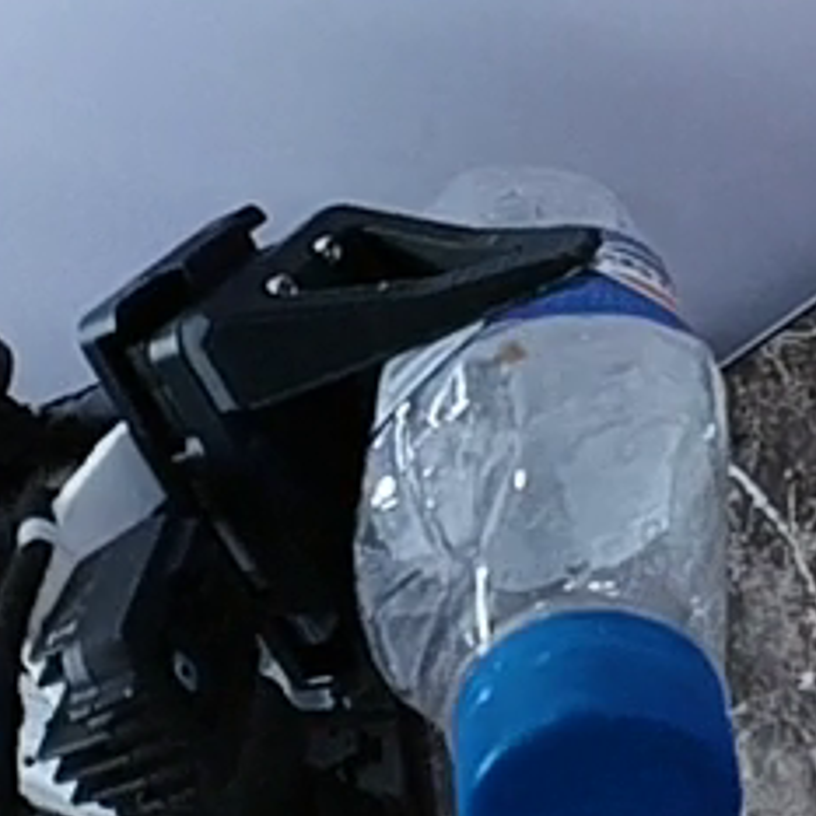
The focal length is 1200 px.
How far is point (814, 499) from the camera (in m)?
0.522
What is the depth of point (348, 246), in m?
0.241
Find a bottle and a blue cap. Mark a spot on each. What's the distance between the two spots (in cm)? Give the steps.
Bottle: pixel (544, 485), depth ≈ 16.4 cm
Blue cap: pixel (600, 782), depth ≈ 11.6 cm
Gap in the image plane ≈ 2.4 cm
Depth gap = 16.4 − 11.6 = 4.8 cm
Straight-line distance = √(gap in the image plane² + depth gap²) = √(2.4² + 4.8²) = 5.4 cm
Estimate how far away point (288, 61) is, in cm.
52.5
